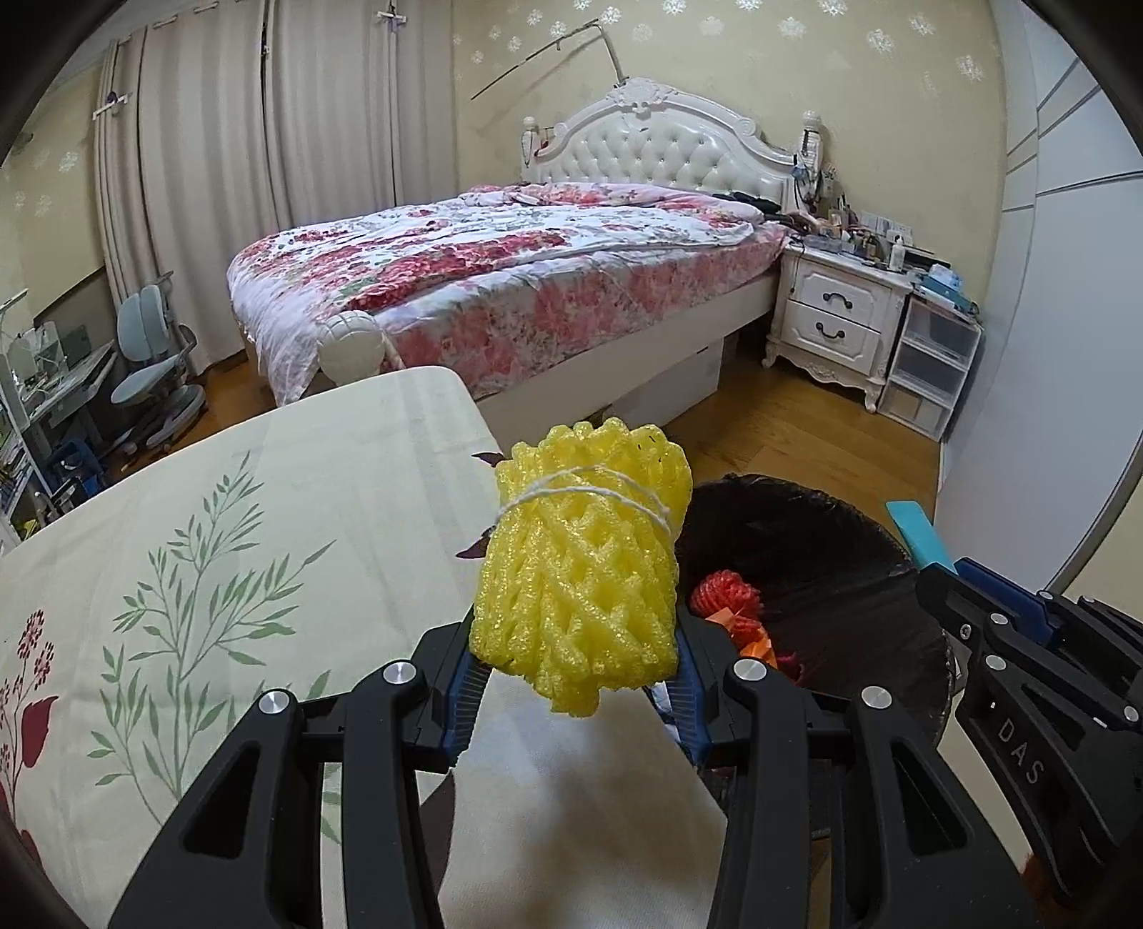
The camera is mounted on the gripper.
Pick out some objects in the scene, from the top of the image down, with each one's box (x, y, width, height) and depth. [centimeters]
1. white nightstand: [764, 242, 148, 170]; 139.8 cm
2. white storage box: [608, 339, 115, 89]; 131.1 cm
3. black trash bin: [676, 475, 278, 269]; 31.8 cm

